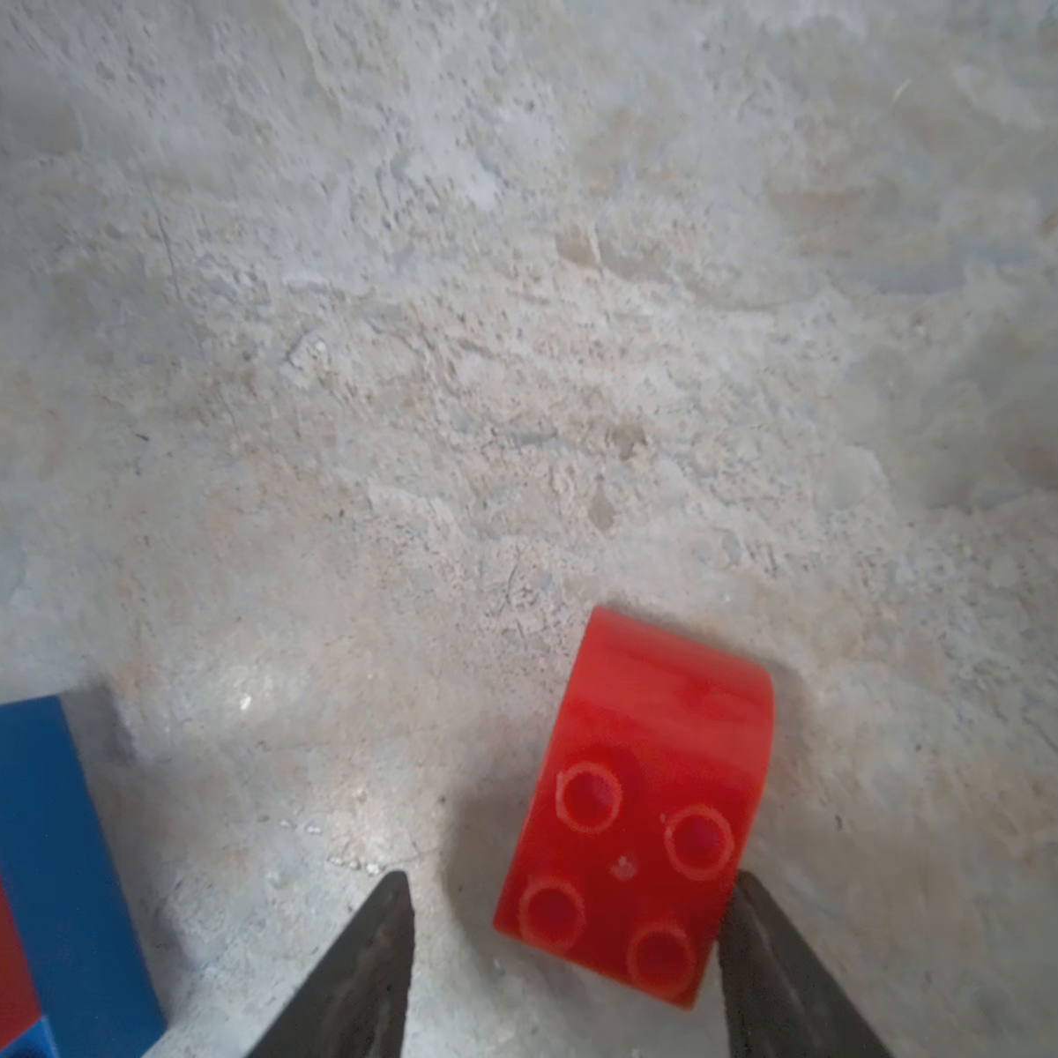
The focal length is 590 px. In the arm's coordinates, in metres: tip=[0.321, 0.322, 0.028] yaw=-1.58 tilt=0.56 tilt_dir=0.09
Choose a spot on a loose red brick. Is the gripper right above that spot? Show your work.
Loose red brick: at (639, 807)
Spot straight below the gripper: (570, 898)
Error right in the picture ≈ 0.010 m
Error up in the picture ≈ 0.016 m
Picture right, in the arm's axes = (cos(yaw), sin(yaw)) = (cos(-1.58), sin(-1.58)) = (-0.009, -1.000)
Picture up, in the arm's axes = (-sin(yaw), cos(yaw)) = (1.000, -0.009)
Move = error right × picture right + error up × picture up = 0.010 × (-0.009, -1.000) + 0.016 × (1.000, -0.009) = (0.016, -0.010) m
Target = tip + move = (0.321, 0.322) + (0.016, -0.010) = (0.337, 0.312) m
Length of the move = √(0.016² + (-0.010)²) = 0.019 m
Lined up (within 0.02 m)? 0.019 < 0.02, so yes
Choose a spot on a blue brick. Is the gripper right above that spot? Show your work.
Blue brick: at (20, 807)
Spot straight below the gripper: (570, 898)
Error right in the picture ≈ -0.095 m
Error up in the picture ≈ 0.010 m
Picture right, in the arm's axes = (cos(yaw), sin(yaw)) = (cos(-1.58), sin(-1.58)) = (-0.009, -1.000)
Picture up, in the arm's axes = (-sin(yaw), cos(yaw)) = (1.000, -0.009)
Move = error right × picture right + error up × picture up = -0.095 × (-0.009, -1.000) + 0.010 × (1.000, -0.009) = (0.011, 0.095) m
Target = tip + move = (0.321, 0.322) + (0.011, 0.095) = (0.332, 0.417) m
Length of the move = √(0.011² + 0.095²) = 0.096 m
Lined up (within 0.02 m)? 0.096 ≥ 0.02, so no
